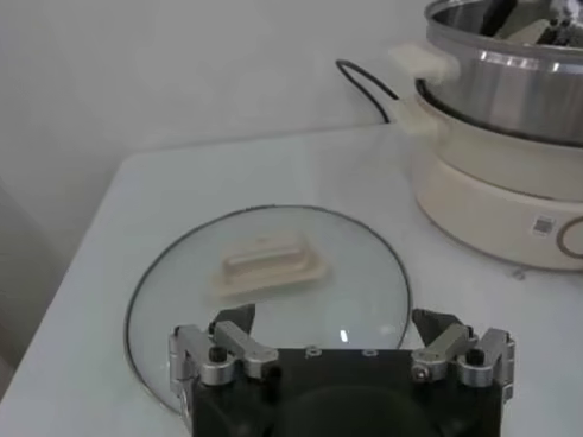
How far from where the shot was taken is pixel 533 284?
381 millimetres

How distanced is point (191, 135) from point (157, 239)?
0.799 feet

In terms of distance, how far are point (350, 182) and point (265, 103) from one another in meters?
0.21

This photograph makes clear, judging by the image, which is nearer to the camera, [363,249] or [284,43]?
[363,249]

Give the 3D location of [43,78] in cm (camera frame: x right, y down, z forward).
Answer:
(-37.2, -20.9, 60.6)

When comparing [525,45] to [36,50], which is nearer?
[525,45]

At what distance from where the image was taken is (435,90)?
14.96 inches

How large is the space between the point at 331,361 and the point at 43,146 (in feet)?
2.26

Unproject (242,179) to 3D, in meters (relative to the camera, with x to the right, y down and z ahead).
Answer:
(-0.070, -0.056, 0.579)

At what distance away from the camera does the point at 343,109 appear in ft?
2.18

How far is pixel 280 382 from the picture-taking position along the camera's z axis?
0.14 m

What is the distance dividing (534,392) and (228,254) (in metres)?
0.29

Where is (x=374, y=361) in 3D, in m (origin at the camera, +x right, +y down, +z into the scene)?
(0.033, 0.057, 0.153)

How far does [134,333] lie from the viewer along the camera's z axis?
1.252ft

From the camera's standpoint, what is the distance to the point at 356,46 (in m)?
0.60

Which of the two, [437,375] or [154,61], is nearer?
[437,375]

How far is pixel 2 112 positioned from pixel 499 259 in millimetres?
739

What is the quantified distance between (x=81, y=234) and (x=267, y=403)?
75.3cm

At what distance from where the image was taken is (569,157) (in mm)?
309

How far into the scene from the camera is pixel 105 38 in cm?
57.9

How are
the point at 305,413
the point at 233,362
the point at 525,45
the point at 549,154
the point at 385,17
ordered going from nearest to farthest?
1. the point at 305,413
2. the point at 233,362
3. the point at 525,45
4. the point at 549,154
5. the point at 385,17

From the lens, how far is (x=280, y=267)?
38.5 cm

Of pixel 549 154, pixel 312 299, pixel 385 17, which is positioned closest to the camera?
pixel 549 154
